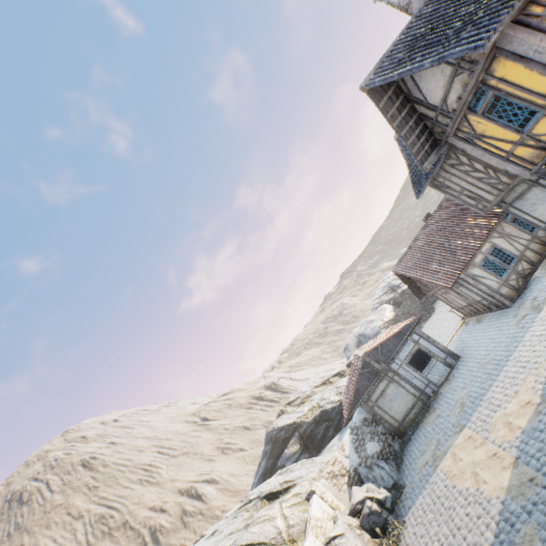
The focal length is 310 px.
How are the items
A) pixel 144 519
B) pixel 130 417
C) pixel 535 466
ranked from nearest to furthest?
pixel 535 466 < pixel 144 519 < pixel 130 417

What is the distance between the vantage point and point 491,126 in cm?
947

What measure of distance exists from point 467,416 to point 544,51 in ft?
41.6

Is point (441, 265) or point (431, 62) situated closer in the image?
point (431, 62)

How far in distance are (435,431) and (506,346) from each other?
5175 millimetres

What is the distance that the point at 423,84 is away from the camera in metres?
9.79

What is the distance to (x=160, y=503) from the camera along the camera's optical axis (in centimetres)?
4297

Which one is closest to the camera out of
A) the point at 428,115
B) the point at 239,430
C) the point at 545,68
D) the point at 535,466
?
the point at 545,68

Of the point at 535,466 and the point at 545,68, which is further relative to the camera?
the point at 535,466

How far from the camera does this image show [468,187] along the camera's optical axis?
13684 millimetres

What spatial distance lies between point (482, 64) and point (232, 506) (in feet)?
150

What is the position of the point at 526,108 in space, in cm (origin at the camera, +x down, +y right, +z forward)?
(-453, 700, 833)

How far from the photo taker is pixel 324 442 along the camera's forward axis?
27697 mm

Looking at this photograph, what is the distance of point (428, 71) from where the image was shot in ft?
30.5

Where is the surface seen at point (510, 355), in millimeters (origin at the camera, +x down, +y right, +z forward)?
(3499, 10054, 12587)

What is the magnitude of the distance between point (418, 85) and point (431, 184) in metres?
6.34

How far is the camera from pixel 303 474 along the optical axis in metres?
17.1

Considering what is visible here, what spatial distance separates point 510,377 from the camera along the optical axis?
11.5 metres

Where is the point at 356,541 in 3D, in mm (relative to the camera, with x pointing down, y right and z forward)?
(10025, 3125, 11214)

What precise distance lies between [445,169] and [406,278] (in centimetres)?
883

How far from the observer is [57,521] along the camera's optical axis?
47900 millimetres

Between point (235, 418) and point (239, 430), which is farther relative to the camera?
point (235, 418)

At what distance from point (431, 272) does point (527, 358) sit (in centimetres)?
723
